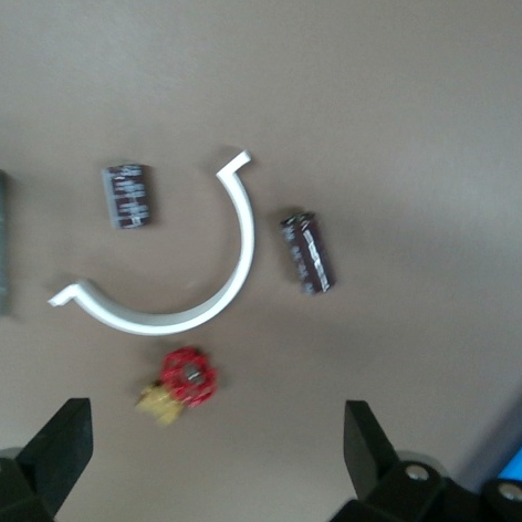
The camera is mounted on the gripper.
Direction to move the gripper sideways, toward the dark brown electrolytic capacitor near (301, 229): right.
From the camera's view, relative to the white curved strip, the dark brown electrolytic capacitor is on the right.
best vertical move in the frame to get away from the dark brown electrolytic capacitor: down
Looking at the image, the dark brown electrolytic capacitor is positioned relative to the white curved strip in this vertical direction: up.
